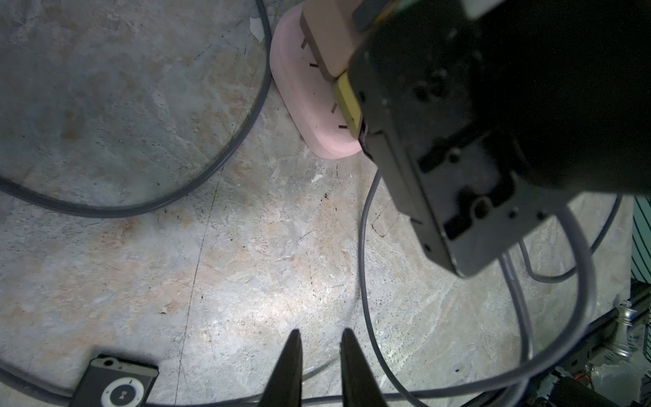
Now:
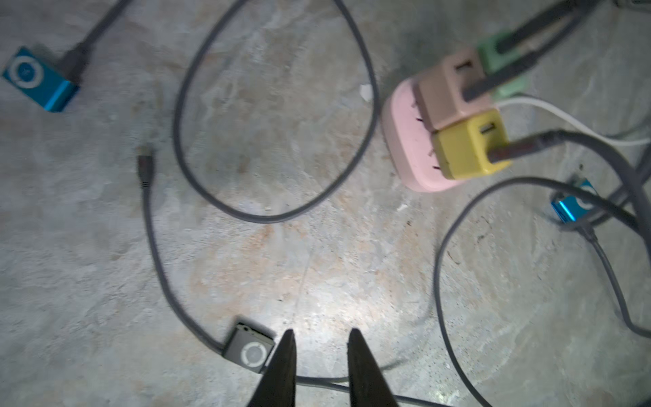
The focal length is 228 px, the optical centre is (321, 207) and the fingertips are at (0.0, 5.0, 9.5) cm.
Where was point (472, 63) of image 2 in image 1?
out of view
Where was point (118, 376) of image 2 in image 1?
out of view
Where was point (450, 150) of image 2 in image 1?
[351, 99]
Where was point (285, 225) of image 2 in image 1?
[158, 212]
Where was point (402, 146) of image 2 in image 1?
[296, 100]
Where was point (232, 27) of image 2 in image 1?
out of view
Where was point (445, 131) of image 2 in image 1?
[342, 75]
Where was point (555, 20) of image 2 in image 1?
out of view
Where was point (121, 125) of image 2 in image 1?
out of view
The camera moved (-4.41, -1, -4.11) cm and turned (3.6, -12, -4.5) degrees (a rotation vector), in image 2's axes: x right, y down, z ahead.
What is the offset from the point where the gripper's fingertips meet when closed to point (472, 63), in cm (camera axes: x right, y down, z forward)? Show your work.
Same point in image 1: out of view, so can't triangulate
Depth by eye ≈ 15.2 cm
Right of the camera ≈ 10.1 cm
Down from the camera ≈ -9.0 cm
From the fingertips = (right, down, depth) - fingertips = (10.1, -9.0, 15.2) - (0.0, 5.0, 9.5) = (10.1, -14.0, 5.7) cm
Between the fingers? no
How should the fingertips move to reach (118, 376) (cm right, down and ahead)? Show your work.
Same point in image 1: out of view, so can't triangulate
Depth by eye ≈ 20.6 cm
Right of the camera ≈ -18.4 cm
Down from the camera ≈ 14.3 cm
From the fingertips = (right, down, depth) - fingertips = (-18.4, 14.3, 20.6) - (0.0, 5.0, 9.5) = (-18.4, 9.3, 11.1) cm
Between the fingers? no
